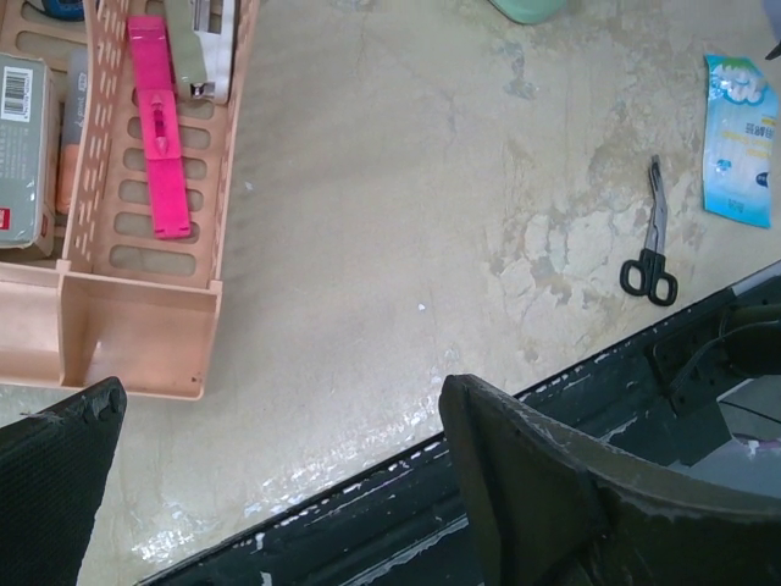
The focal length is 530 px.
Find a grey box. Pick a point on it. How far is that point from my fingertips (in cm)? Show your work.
Where the fingertips would meet: at (292, 387), depth ≈ 14.8 cm
Grey box: at (20, 112), depth ≈ 30.1 cm
Forward = object depth - fingertip depth = 30.1 - 14.8 = 15.3 cm
Right of the fingertips ≈ -16.6 cm
Down from the fingertips ≈ -13.2 cm
Distance = √(forward² + right² + down²) = √(15.3² + (-16.6)² + (-13.2)²) = 26.2 cm
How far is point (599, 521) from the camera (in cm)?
7.7
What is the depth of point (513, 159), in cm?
46.2
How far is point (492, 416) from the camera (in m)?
0.122
